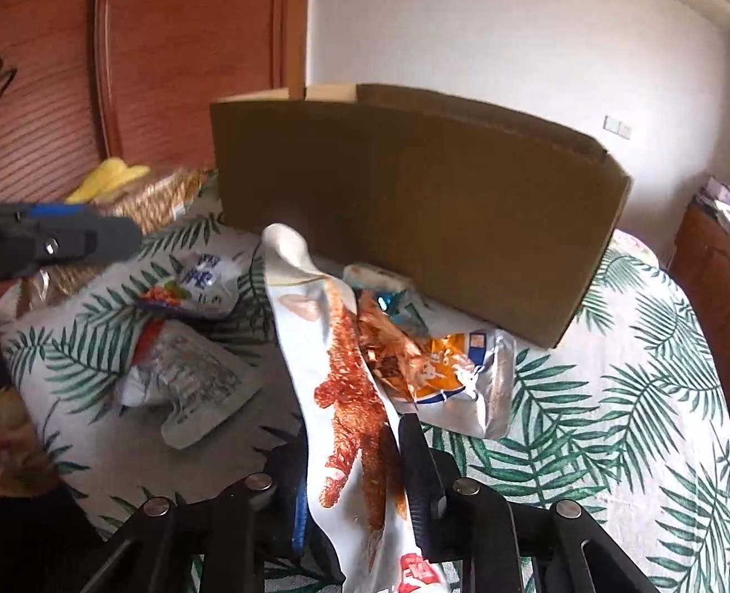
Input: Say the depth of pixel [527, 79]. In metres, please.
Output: Around 1.379 m.
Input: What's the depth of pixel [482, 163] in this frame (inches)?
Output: Estimated at 6.1 in.
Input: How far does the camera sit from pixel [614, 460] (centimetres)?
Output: I'd estimate 12.8 cm.
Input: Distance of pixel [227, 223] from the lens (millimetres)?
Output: Estimated at 292 mm.
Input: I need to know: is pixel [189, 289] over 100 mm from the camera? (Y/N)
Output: Y
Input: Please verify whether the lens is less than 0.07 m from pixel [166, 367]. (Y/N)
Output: N
